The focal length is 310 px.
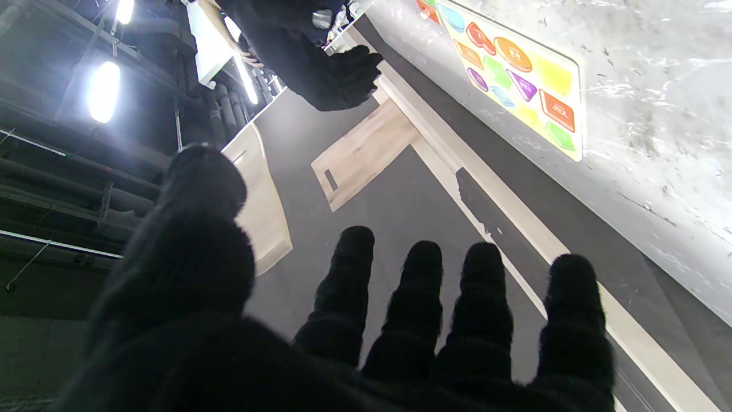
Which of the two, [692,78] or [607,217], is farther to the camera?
[607,217]

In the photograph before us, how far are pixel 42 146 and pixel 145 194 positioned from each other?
32.47 inches

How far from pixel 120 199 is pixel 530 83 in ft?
11.578

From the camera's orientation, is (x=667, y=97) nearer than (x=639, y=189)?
Yes

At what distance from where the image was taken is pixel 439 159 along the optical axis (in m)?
0.704

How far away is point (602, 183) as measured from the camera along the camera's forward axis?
1.155 ft

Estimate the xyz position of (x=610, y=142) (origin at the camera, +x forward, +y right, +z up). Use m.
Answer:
(0.286, 0.223, 0.055)

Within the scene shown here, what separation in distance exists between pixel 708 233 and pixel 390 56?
82.6 centimetres

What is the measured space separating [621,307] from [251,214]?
907 mm

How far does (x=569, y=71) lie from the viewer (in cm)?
26.3

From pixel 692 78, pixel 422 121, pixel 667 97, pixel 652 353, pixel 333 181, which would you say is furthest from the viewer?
pixel 333 181

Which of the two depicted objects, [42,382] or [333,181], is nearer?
[333,181]

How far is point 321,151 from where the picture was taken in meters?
0.949

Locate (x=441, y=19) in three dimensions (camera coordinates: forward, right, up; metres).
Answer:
(0.406, 0.095, 0.237)

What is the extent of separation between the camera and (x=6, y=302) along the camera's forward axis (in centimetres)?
194.3

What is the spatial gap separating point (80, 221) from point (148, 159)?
0.793 meters

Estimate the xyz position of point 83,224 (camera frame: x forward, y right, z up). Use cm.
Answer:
(258.7, -239.7, -18.8)

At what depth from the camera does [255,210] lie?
97.0cm

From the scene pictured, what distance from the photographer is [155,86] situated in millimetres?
3125

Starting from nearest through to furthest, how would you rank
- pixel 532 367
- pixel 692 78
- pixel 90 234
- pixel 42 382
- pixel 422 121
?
pixel 692 78 → pixel 532 367 → pixel 422 121 → pixel 42 382 → pixel 90 234

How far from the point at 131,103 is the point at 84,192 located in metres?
0.937

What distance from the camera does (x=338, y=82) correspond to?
307mm

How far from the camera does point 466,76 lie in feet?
1.588
